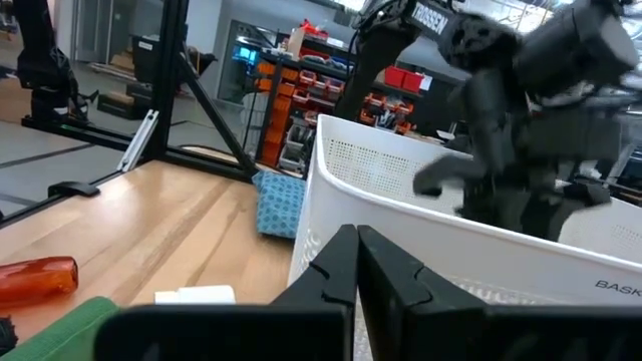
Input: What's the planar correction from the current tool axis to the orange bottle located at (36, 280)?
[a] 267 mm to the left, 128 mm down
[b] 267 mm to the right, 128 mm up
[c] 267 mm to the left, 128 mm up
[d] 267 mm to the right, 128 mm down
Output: a
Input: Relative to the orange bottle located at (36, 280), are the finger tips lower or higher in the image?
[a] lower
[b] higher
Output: b
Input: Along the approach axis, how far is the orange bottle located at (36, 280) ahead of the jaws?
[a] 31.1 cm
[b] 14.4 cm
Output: b
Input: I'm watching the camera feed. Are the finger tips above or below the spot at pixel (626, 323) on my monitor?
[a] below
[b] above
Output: b
